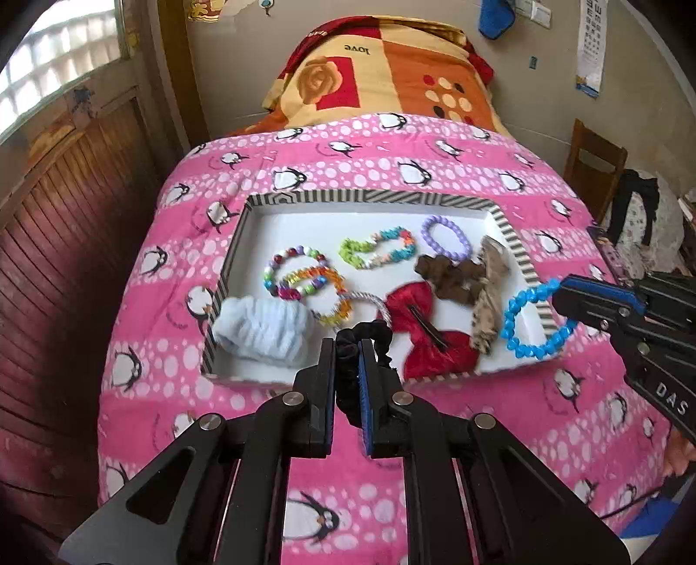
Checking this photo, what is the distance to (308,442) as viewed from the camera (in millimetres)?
63

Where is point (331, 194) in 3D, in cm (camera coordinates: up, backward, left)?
(11.0, -31.4, 1.5)

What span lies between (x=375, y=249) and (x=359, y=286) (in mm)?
55

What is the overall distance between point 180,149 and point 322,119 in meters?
0.42

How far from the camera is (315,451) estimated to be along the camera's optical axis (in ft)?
0.21

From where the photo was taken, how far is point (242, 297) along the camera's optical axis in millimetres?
261

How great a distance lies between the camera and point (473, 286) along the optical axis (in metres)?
0.25

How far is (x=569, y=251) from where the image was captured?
1.046ft

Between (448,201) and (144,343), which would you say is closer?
(144,343)

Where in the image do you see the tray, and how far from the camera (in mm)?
(370, 198), 319 mm

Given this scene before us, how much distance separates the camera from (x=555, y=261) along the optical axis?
0.996ft

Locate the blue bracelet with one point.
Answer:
(528, 324)

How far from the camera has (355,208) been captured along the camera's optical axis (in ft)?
1.08

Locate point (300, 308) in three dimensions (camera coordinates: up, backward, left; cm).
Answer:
(-2.0, -21.8, 3.6)

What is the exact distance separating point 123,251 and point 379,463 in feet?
1.80

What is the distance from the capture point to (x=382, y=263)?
0.29m

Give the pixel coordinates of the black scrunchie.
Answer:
(370, 332)

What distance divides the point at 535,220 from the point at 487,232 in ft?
0.41

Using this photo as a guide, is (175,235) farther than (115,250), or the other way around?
(115,250)

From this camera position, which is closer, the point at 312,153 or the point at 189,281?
the point at 189,281
